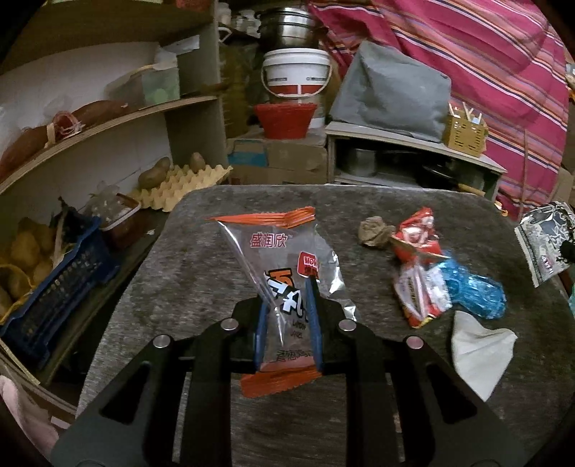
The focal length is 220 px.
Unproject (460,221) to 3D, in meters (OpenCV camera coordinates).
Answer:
(0.329, -0.015, 0.330)

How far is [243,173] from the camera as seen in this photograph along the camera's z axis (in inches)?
30.14

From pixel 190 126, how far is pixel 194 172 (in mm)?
173

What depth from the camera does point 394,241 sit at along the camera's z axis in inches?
9.11

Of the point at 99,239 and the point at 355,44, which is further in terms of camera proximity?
the point at 355,44

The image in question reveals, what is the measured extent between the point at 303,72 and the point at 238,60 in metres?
0.275

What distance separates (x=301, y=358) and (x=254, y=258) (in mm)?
60

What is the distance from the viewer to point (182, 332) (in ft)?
0.628

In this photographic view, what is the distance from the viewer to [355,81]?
73.3cm

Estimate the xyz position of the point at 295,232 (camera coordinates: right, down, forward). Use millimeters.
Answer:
(5, 2, 139)

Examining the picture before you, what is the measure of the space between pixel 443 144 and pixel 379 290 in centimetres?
77.5

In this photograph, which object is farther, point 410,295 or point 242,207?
point 242,207

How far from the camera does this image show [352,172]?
0.872 meters

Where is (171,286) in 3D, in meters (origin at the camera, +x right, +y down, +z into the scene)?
(-0.142, 0.070, 0.240)

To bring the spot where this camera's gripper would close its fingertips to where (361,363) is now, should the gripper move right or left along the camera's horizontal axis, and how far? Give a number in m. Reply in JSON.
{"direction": "right", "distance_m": 0.023}

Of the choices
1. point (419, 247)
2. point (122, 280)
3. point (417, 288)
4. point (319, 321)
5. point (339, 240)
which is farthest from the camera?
point (122, 280)

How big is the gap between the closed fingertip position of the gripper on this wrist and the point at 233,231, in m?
0.046

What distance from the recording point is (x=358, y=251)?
28.8 cm

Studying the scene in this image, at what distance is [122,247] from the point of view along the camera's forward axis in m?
0.425

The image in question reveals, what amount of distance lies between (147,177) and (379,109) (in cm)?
87.6

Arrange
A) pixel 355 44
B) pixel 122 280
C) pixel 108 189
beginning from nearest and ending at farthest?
pixel 122 280 → pixel 108 189 → pixel 355 44

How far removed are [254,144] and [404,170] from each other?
65.6cm

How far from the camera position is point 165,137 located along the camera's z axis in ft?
2.364

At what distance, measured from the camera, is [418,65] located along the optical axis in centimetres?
55.1

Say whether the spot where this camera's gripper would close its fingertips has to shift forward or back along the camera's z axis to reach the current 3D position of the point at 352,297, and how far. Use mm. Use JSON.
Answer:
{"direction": "forward", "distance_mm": 98}

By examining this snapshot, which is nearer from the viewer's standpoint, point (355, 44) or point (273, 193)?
point (273, 193)

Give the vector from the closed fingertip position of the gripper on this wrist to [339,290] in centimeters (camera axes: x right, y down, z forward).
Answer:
(3.4, 0.4, 0.6)
